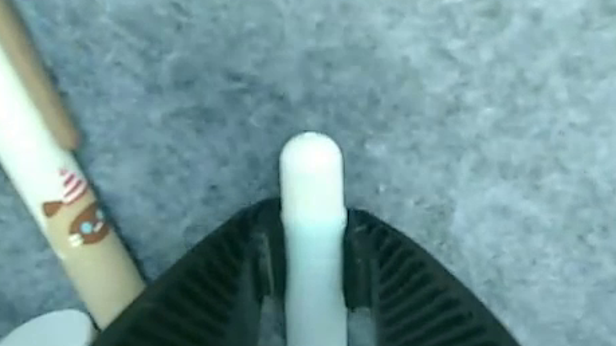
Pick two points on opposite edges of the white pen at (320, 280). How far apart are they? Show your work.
Real span ~ 1.1 cm
Opposite edges: (286, 282), (342, 280)
Apparent span = sqrt((342 - 286)**2 + (282 - 280)**2) = 56 px
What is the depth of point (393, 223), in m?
0.115
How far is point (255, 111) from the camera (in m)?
0.108
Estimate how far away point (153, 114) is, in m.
0.109
